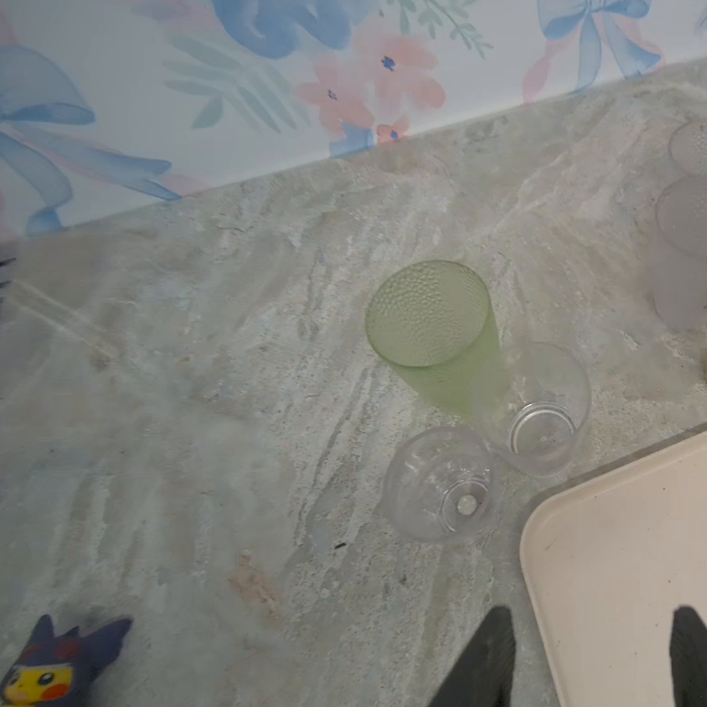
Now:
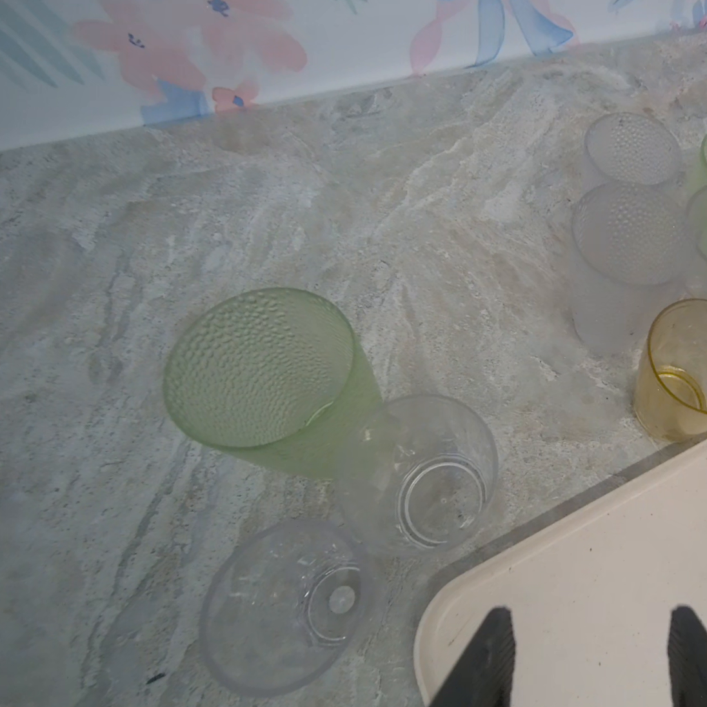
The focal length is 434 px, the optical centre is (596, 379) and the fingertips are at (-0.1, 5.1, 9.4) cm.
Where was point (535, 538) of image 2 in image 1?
[617, 472]
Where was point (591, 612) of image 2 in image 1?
[662, 539]
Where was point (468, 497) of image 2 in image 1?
[562, 438]
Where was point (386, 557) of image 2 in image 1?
[499, 477]
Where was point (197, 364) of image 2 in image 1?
[384, 313]
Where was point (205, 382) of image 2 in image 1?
[390, 323]
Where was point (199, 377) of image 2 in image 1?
[386, 320]
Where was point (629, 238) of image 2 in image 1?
[705, 222]
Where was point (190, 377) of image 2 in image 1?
[380, 320]
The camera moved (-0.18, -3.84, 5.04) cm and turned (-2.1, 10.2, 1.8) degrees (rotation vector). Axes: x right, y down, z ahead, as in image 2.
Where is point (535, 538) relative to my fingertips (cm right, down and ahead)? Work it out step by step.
Same point in image 1: (617, 472)
Lens distortion: small
With the camera's turn undone = (617, 472) rotated by (2.1, -10.2, -1.8) degrees = (542, 457)
Parallax in y = 457 - 538 = -81 px
Pixels from centre = 457 - 379 = 78 px
Depth = (focal length · move down - pixels from centre · move ahead) / parallax = (434 · (-3.84) - 78 · 5.04) / (-81) = (-1666.56 - 393.12) / (-81) = -2059.68 / (-81) = 25.4 cm
Right of the camera ≈ -3.6 cm
Down from the camera ≈ 8.6 cm
Offset = (right, down, depth) - fingertips = (-3.6, 8.6, 25.4) - (-0.1, 5.1, 9.4) = (-3.5, 3.5, 16.0) cm
Is that point where the fingertips would close? no
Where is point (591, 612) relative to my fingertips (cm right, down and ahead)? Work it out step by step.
Same point in image 1: (662, 539)
Lens distortion: small
With the camera's turn undone = (662, 539) rotated by (2.1, -10.2, -1.8) degrees = (589, 518)
Parallax in y = 518 - 612 = -94 px
Pixels from centre = 518 - 379 = 139 px
Depth = (focal length · move down - pixels from centre · move ahead) / parallax = (434 · (-3.84) - 139 · 5.04) / (-94) = (-1666.56 - 700.56) / (-94) = -2367.12 / (-94) = 25.2 cm
Right of the camera ≈ -0.3 cm
Down from the camera ≈ 12.6 cm
Offset = (right, down, depth) - fingertips = (-0.3, 12.6, 25.2) - (-0.1, 5.1, 9.4) = (-0.2, 7.5, 15.8) cm
Is that point where the fingertips would close? no
